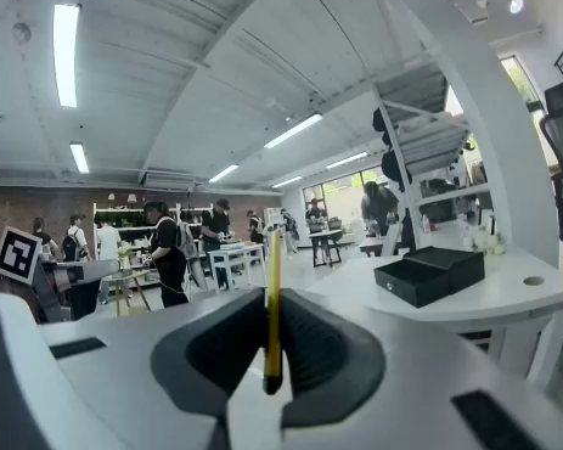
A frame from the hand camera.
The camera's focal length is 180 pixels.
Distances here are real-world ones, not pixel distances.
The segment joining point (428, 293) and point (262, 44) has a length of 8.2 ft.
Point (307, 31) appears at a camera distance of 4.3 ft.
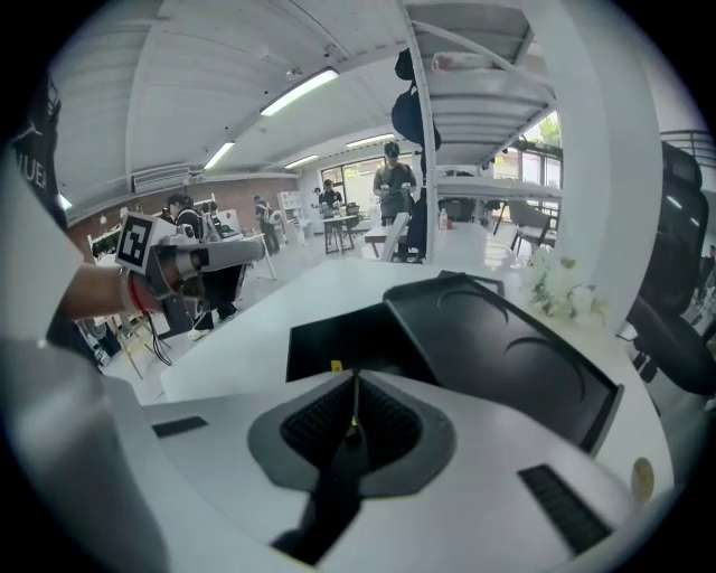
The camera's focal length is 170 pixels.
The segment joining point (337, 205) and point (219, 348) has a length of 13.7 ft.
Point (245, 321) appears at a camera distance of 1.1 ft.
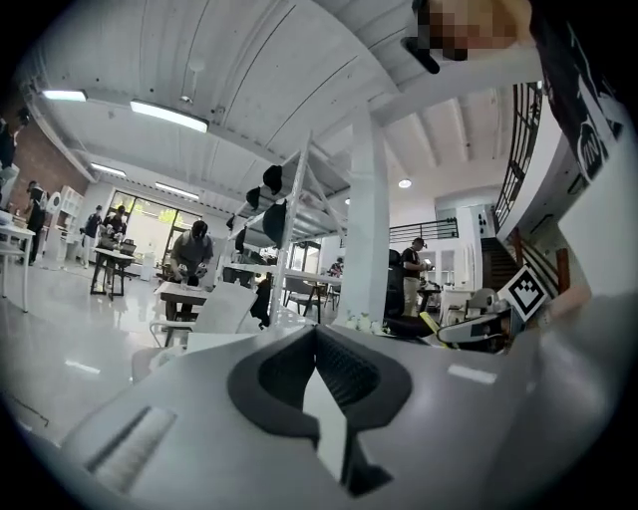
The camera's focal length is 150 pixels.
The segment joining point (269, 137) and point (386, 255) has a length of 8.0 ft.
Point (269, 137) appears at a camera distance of 6.6 ft.
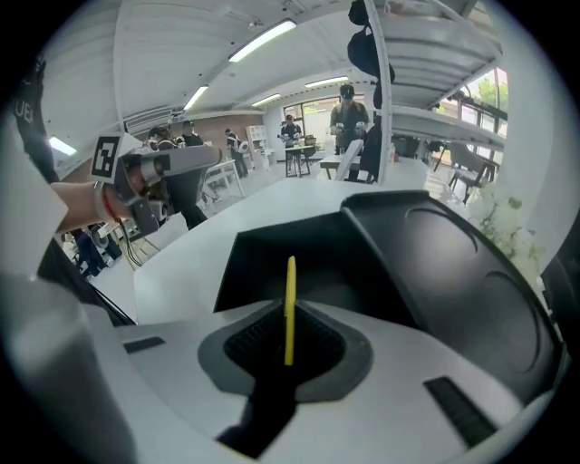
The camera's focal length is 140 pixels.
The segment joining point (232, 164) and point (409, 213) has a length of 9.4 ft.
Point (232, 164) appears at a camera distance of 7.7 ft.
